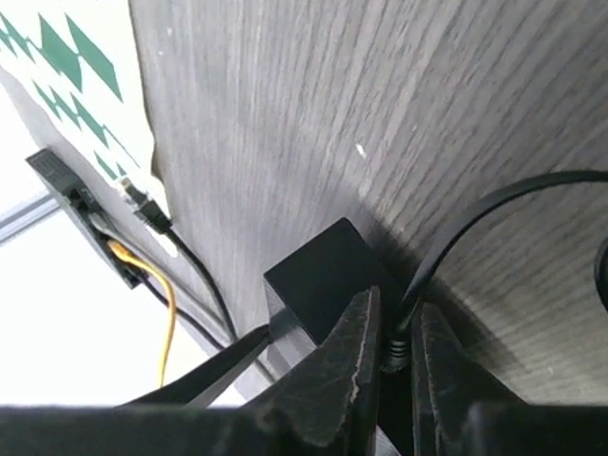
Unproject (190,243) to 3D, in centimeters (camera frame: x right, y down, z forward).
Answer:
(-7.2, 1.1, 40.7)

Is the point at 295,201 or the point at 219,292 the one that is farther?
the point at 219,292

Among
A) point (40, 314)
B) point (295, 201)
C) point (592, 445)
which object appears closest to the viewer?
point (592, 445)

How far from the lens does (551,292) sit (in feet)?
0.391

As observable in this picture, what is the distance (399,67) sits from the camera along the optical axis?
0.116 m

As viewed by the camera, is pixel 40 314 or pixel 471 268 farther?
pixel 40 314

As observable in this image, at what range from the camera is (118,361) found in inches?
34.84

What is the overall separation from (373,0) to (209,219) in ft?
0.734

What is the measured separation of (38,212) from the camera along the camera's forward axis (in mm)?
930

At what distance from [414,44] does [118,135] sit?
0.896 feet

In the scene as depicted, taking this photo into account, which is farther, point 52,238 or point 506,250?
point 52,238

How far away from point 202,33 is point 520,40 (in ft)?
0.387

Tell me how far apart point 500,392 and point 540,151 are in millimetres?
43

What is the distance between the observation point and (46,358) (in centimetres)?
87.5

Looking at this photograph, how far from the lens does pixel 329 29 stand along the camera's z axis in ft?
0.423

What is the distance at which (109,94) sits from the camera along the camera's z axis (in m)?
0.316

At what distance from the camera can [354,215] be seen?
0.574 ft

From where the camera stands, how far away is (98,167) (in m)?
0.499

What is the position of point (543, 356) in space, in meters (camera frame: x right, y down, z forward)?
(0.059, 0.032, 0.137)

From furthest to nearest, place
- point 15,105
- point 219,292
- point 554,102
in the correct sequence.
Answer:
1. point 15,105
2. point 219,292
3. point 554,102

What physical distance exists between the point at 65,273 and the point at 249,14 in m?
0.843

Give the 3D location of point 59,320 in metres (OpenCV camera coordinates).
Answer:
(-0.338, 0.132, 0.895)

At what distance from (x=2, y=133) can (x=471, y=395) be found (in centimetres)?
81.0
